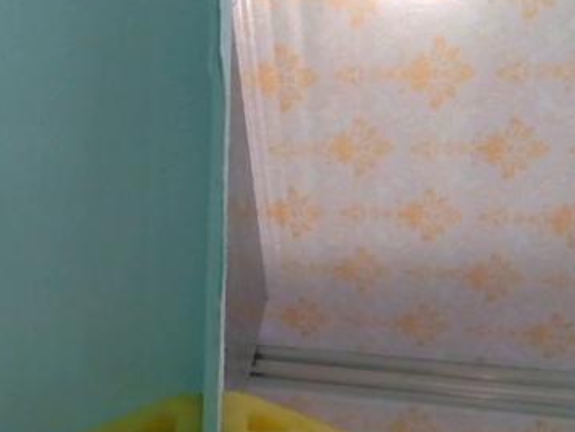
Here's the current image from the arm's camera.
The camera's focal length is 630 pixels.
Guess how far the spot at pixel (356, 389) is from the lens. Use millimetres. 707 mm
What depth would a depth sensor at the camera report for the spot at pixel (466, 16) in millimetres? 482 mm
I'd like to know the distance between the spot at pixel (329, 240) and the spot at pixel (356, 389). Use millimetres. 182 mm
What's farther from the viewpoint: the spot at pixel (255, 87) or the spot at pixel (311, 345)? The spot at pixel (311, 345)
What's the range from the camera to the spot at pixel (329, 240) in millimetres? 633 mm
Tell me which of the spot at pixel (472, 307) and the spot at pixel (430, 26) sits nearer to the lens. The spot at pixel (430, 26)
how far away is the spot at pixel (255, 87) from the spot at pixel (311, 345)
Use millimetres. 326 mm
